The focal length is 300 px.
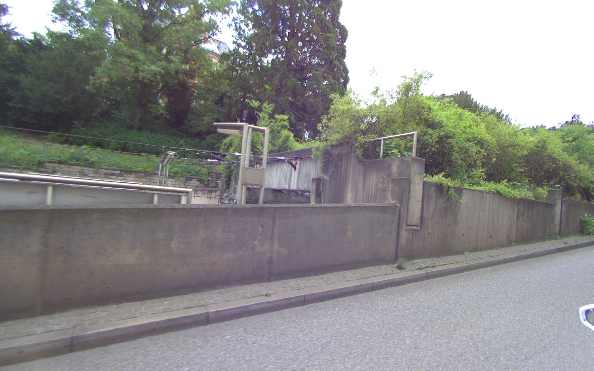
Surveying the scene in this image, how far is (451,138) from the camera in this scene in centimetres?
741

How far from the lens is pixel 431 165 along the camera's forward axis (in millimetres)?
9194

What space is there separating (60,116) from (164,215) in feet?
87.6

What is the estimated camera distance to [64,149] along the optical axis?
19.2 metres

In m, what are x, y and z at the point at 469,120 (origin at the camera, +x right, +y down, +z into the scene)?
(5.30, -2.00, 9.49)

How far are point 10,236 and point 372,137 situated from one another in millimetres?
6049

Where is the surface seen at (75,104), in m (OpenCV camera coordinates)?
(-16.96, -6.03, 23.11)

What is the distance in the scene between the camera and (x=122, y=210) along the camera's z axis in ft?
11.0

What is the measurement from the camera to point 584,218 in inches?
385

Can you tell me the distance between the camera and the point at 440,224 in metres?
6.22

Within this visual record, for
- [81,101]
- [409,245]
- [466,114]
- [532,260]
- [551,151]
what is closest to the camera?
[409,245]

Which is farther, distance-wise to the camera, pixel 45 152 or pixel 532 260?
pixel 45 152

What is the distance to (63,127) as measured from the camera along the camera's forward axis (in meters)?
23.8

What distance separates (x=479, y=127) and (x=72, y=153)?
22.0 m

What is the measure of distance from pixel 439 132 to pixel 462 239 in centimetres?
240

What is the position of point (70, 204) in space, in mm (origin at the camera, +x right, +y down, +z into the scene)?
(-2380, 163, 3169)

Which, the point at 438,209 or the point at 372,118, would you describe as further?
the point at 372,118

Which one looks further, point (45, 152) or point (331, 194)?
point (45, 152)

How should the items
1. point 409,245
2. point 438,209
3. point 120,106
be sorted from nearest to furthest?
point 409,245
point 438,209
point 120,106

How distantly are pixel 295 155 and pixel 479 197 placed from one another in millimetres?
5020

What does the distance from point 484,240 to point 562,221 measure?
4.44 metres

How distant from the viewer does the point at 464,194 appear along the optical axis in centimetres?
661

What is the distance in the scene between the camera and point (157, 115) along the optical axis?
39197mm
